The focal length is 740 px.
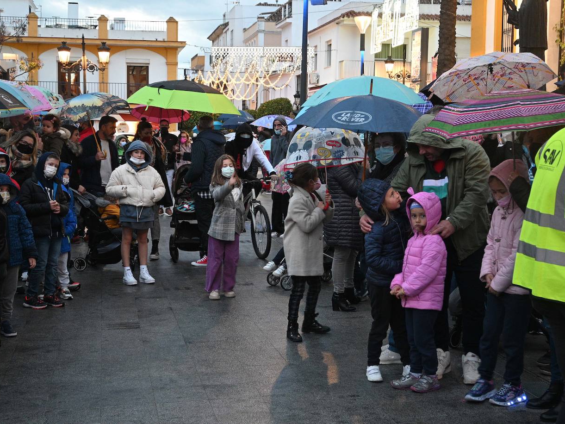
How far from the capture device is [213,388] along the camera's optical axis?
556cm

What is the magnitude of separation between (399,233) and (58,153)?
6100mm

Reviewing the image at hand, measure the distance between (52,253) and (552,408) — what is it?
5452mm

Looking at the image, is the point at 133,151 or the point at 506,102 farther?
the point at 133,151

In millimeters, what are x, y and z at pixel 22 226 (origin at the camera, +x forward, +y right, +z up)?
(7118, -2491, -135)

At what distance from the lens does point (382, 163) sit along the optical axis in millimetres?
7120

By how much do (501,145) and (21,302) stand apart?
5486 mm

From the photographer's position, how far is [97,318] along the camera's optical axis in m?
7.74

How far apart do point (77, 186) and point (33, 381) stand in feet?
17.1

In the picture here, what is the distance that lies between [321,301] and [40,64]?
118 ft

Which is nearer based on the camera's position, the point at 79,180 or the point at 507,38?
the point at 79,180

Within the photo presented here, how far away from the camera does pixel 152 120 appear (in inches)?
603

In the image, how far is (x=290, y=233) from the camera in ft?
22.7

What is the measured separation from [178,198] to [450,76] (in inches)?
196

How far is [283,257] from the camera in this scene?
9930 mm

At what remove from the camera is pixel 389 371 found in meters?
6.06

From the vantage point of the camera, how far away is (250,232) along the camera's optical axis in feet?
44.8

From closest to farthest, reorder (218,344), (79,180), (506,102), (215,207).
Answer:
1. (506,102)
2. (218,344)
3. (215,207)
4. (79,180)

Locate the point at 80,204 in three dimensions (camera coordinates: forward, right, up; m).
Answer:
(9.88, -2.69, 0.10)

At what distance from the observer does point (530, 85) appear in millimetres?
7202

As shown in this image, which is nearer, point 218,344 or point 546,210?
point 546,210

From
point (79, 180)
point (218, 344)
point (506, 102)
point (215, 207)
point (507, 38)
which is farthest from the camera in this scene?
point (507, 38)

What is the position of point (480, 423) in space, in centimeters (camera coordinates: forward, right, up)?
(493, 131, -140)
